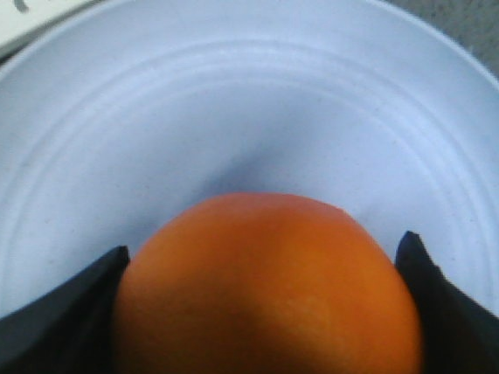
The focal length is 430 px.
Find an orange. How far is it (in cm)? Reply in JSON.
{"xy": [264, 294], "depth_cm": 8.1}
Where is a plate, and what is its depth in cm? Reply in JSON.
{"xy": [148, 108], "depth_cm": 17.2}
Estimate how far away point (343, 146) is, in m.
0.18
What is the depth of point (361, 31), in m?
0.17
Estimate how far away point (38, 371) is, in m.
0.07
